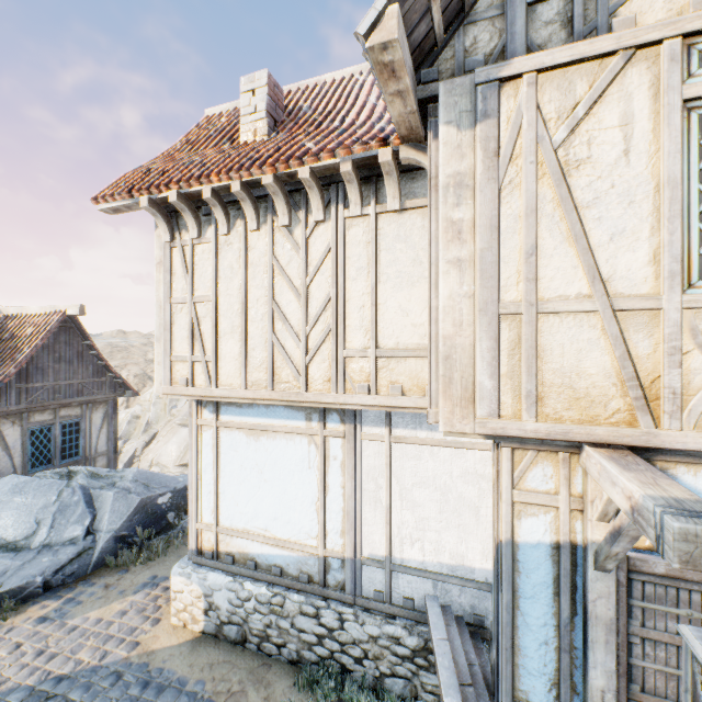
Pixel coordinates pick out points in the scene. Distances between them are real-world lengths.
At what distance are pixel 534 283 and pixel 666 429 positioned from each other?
53.4 inches

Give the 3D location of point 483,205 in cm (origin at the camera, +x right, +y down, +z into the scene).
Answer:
(108, -119, 287)

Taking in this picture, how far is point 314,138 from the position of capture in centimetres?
498

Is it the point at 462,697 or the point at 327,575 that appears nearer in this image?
the point at 462,697

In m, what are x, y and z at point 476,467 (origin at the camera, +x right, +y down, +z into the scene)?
(1.64, 1.52, 4.57)

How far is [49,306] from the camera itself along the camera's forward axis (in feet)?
36.2

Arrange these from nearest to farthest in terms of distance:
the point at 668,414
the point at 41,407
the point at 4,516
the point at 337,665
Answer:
the point at 668,414 < the point at 337,665 < the point at 4,516 < the point at 41,407

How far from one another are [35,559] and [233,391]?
246 inches

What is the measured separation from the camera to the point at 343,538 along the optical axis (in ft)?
17.1

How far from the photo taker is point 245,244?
505cm

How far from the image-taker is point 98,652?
5.47 metres

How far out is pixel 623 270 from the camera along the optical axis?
8.46 feet

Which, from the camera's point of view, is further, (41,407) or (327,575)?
(41,407)

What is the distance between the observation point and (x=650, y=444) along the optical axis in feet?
8.14

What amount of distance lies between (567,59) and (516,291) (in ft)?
5.78

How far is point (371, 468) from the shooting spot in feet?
16.6

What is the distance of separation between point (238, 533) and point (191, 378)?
2.69m

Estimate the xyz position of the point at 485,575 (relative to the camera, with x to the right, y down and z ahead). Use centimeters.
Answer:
(174, 290, 454)

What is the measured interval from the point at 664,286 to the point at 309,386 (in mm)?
3695

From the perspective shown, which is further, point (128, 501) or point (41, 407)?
point (41, 407)

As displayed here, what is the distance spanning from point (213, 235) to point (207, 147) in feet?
6.91

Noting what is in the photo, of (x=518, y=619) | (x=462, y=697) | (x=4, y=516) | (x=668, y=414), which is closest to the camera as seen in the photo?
(x=668, y=414)

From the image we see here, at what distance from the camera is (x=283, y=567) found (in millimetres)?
5551
